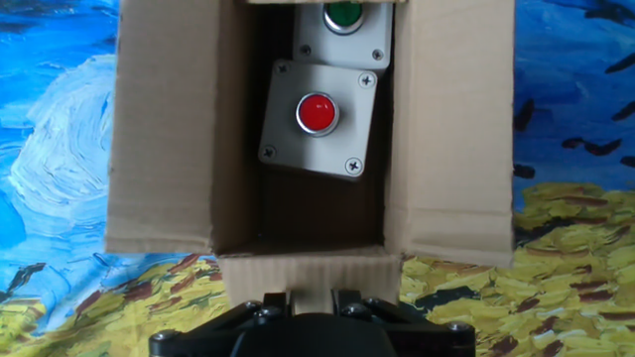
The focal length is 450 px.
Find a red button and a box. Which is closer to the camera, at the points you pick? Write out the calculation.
Red button: pixel (316, 110), depth ≈ 29.4 cm
Box: pixel (308, 233), depth ≈ 37.9 cm
Depths: 29.4 < 37.9
Closer to the camera: red button
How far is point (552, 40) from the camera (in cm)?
38.6
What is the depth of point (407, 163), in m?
0.25
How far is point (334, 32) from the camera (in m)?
0.31
